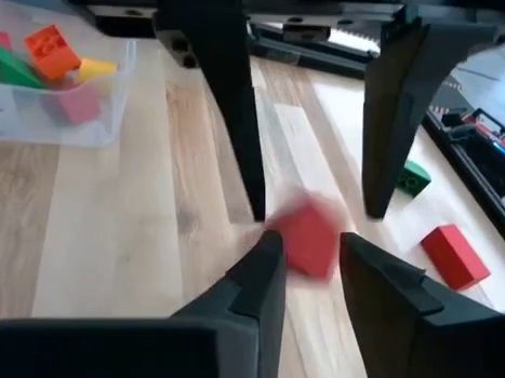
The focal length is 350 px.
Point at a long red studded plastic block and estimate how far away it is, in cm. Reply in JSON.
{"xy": [461, 266], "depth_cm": 33.8}
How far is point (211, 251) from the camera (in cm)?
27.4
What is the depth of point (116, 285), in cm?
23.0
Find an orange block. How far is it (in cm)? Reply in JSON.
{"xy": [54, 57], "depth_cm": 30.6}
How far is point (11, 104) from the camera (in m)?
0.241
